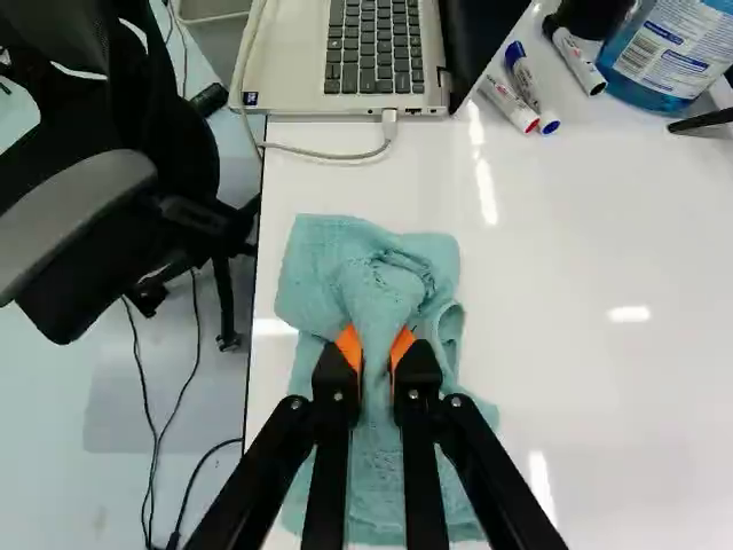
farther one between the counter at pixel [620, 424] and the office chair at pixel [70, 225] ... The office chair
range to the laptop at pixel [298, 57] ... 11.3 inches
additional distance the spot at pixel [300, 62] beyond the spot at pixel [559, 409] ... 3.4 inches
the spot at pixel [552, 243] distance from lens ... 9.4 inches
